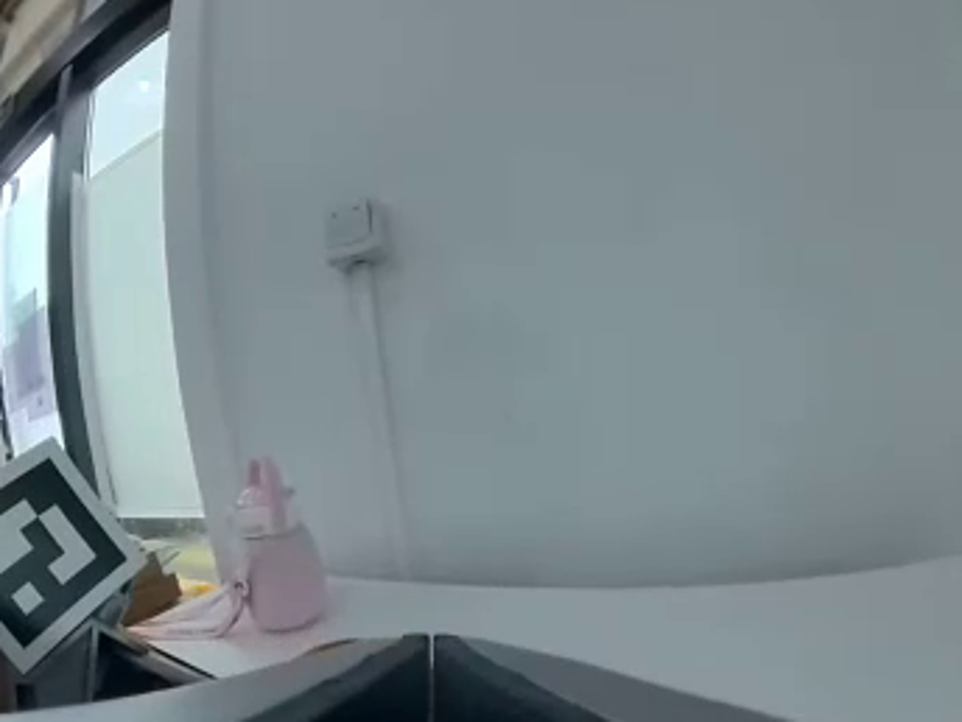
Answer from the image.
<question>Does the pink bottle at [289, 589] have a width larger than 5 cm?
Options: Yes | No</question>
<answer>Yes</answer>
<question>If I drew a straight line from the pink bottle at [289, 589] to the wall switch at [356, 225], how long would it be?
Options: 48 cm | 77 cm | 30 cm</question>
<answer>48 cm</answer>
<question>Camera-wise, the pink bottle at [289, 589] or the wall switch at [356, 225], which is closer?
Options: the pink bottle | the wall switch</question>
<answer>the pink bottle</answer>
